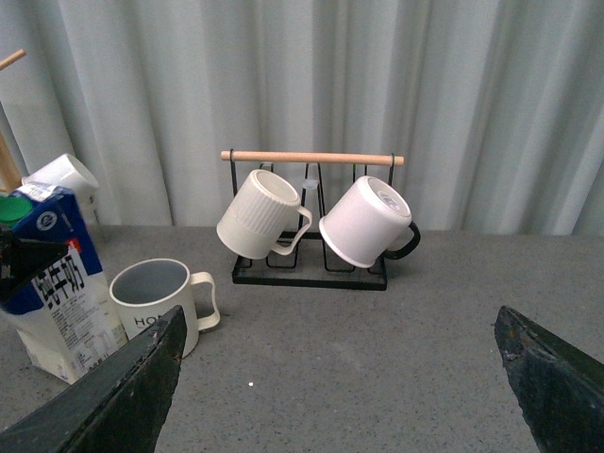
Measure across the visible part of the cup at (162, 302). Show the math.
Real span ~ 13.3 cm
Edges: (111, 286), (218, 320)
Span in pixels = sqrt((218 - 111)**2 + (320 - 286)**2) = 112 px
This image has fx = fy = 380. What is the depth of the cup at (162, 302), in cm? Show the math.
Depth = focal length * real span / span in pixels = 380 * 13.3 / 112 = 45.1 cm
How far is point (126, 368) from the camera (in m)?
0.073
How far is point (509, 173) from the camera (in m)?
0.648
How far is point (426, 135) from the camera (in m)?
0.643
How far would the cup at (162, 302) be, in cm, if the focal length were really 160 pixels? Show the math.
Depth = focal length * real span / span in pixels = 160 * 13.3 / 112 = 19.0 cm
